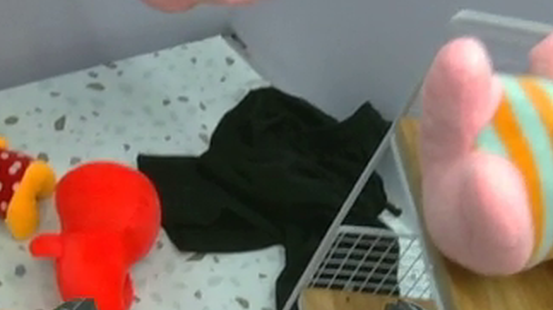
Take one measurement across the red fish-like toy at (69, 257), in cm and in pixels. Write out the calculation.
Actual size ≈ 10.0 cm
Edge pixels: (31, 252), (130, 266)
Size in pixels = √((130 - 31)² + (266 - 252)²) = 100 px
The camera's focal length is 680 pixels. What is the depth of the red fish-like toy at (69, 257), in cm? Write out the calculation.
Depth = focal length × actual size / size in pixels = 680 × 10.0 / 100 = 68.0 cm
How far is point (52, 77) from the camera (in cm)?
92.9
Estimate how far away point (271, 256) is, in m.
0.825
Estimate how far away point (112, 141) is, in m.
0.883
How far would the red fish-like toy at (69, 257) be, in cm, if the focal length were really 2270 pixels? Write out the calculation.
Depth = focal length × actual size / size in pixels = 2270 × 10.0 / 100 = 227.0 cm
